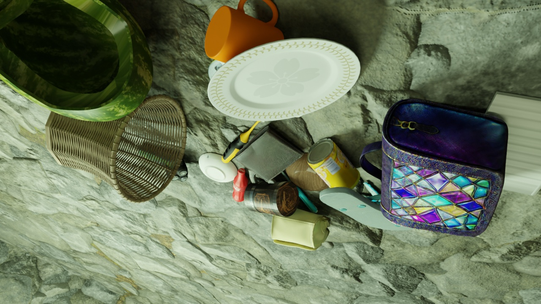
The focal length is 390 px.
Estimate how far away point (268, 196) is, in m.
0.872
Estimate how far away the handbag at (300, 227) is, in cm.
94.3
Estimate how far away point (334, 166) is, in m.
0.748
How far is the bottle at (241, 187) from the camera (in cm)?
96.4
